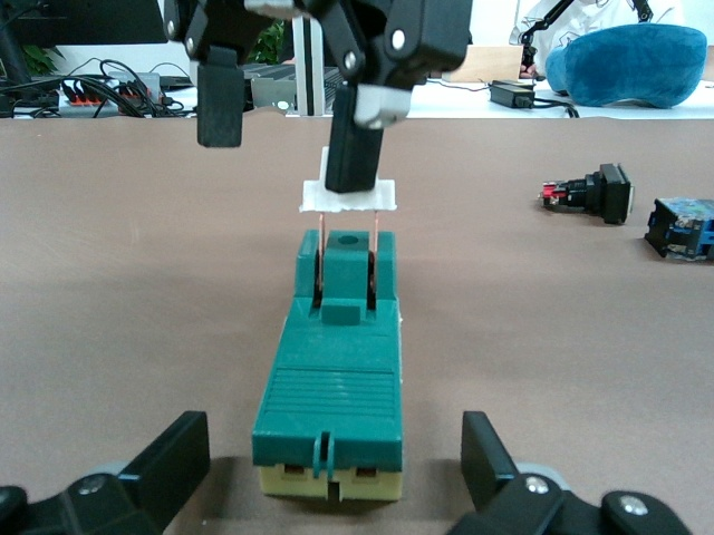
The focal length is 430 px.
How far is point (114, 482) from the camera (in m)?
0.10
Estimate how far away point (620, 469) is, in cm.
14.5
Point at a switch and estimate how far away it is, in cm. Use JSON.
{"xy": [329, 378], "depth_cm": 14.0}
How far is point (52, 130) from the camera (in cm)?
60.6
